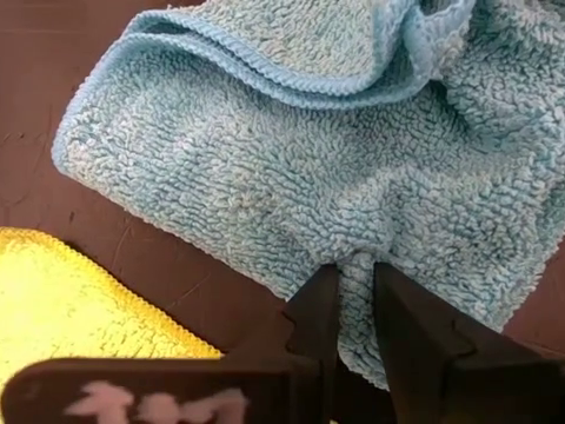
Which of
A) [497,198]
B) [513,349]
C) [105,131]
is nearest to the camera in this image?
[513,349]

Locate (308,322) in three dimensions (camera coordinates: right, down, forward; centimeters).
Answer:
(0.5, 2.0, 7.0)

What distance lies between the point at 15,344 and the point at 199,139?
0.303ft

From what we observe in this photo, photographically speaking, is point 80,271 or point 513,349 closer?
point 513,349

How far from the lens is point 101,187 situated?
130 millimetres

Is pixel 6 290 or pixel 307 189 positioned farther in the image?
pixel 6 290

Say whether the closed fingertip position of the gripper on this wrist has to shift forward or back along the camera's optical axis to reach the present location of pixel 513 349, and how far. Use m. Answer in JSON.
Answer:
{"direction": "back", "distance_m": 0.051}

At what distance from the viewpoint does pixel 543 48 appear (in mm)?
101

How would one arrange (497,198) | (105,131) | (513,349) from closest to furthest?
(513,349), (497,198), (105,131)

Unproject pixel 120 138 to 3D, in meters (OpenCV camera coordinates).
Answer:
(-0.052, -0.024, 0.129)

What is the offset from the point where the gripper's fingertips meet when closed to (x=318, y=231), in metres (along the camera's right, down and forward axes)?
(-0.010, -0.013, 0.002)

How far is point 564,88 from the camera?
0.099m

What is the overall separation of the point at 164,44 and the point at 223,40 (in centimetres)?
2.0

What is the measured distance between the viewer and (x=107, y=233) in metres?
0.137

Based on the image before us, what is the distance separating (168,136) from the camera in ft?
0.417

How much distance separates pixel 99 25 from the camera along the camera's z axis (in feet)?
0.533

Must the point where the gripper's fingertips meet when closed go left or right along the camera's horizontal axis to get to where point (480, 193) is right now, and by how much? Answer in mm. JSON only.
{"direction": "right", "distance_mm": 34}

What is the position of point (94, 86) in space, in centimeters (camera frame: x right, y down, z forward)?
(-6.1, -4.1, 13.1)

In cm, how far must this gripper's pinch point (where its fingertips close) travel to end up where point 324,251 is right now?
1.1

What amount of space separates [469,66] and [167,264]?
11.2 cm

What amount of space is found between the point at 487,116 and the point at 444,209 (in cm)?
3.0

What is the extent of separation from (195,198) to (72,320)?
0.060m

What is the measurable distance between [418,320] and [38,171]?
5.80 inches

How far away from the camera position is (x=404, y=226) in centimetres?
10.7

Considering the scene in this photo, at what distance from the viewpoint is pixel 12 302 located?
5.47 inches

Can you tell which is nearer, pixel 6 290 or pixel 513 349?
pixel 513 349

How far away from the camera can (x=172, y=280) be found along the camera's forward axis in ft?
0.417
